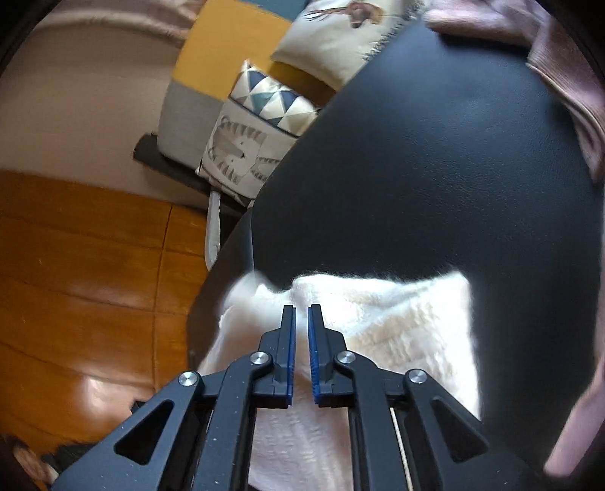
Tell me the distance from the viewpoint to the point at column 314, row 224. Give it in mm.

259 millimeters

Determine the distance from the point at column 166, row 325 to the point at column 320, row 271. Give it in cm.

111.4 centimeters

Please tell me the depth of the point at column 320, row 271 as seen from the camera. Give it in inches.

9.2 inches

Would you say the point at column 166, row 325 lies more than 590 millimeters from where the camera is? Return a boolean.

true

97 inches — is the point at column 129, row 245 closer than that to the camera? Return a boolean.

true

